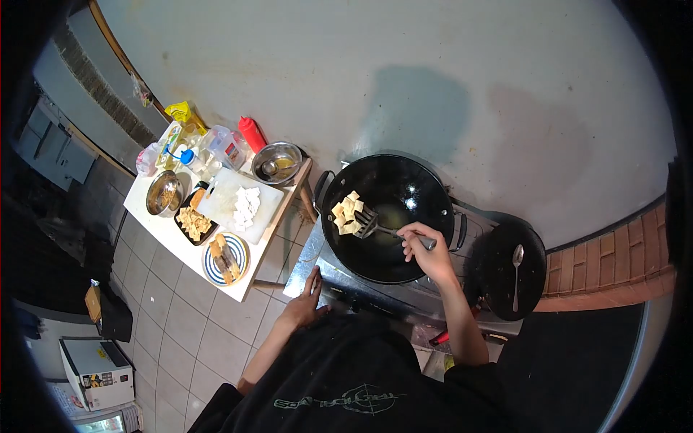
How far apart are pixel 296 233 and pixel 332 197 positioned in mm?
1026

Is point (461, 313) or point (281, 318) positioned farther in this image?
point (281, 318)

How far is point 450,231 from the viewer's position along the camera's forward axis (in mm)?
491

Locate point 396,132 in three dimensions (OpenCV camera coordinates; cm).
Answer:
(13.7, -21.0, 53.0)

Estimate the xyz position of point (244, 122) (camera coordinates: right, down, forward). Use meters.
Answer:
(-0.348, -0.326, 0.687)

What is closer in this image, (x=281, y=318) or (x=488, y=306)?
(x=281, y=318)

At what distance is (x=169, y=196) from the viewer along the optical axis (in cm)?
79.0

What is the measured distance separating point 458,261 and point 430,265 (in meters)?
0.286

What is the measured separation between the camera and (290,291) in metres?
0.652

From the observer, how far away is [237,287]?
67.6 centimetres

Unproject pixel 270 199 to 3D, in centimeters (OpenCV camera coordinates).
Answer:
(-22.9, -4.8, 68.2)

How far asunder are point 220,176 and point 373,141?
1.829ft

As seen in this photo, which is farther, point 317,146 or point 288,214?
point 288,214

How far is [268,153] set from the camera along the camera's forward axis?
2.596ft

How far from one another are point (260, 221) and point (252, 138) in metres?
0.340

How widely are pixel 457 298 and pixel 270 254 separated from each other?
135.0 centimetres

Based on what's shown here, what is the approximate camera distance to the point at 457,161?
20.41 inches

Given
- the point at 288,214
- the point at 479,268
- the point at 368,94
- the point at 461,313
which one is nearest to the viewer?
the point at 461,313

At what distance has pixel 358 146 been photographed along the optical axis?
2.183 ft

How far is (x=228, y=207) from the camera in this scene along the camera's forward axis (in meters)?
0.678

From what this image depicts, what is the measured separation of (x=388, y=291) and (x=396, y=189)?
0.880 ft

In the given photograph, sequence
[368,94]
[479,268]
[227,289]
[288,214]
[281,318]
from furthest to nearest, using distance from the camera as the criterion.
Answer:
[288,214], [227,289], [479,268], [368,94], [281,318]

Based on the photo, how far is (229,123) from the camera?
0.812 meters
